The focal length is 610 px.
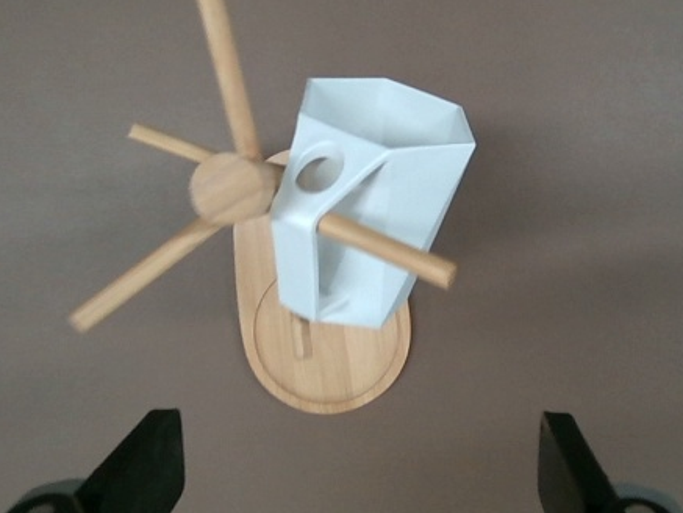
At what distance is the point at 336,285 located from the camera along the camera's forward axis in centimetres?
29.3

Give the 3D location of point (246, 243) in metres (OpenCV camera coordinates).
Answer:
(-0.076, -0.011, 0.497)

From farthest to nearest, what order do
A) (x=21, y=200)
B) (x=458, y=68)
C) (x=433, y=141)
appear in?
(x=21, y=200) → (x=458, y=68) → (x=433, y=141)

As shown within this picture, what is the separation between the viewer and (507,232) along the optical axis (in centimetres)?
49.5

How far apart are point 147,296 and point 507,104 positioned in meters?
0.336

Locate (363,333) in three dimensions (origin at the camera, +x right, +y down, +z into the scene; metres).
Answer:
(0.019, 0.063, 0.501)

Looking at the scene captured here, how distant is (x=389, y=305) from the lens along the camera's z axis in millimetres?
305

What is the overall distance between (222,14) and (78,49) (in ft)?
1.052

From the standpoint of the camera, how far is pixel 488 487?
521 mm

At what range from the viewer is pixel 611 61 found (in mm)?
473

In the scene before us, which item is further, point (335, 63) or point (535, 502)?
point (535, 502)

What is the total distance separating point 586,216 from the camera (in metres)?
0.490

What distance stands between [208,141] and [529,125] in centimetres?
26.3

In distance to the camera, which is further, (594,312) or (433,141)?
(594,312)

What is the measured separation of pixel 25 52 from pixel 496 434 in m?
0.497

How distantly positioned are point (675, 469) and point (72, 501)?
0.540 meters

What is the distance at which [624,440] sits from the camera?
511mm

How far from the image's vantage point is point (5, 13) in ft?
1.622

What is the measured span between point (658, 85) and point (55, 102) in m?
0.494

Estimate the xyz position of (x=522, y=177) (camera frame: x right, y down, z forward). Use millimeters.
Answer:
(150, -65, 489)

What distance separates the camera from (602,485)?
115 mm

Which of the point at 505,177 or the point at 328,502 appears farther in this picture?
the point at 328,502

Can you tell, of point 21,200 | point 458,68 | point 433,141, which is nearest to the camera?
point 433,141
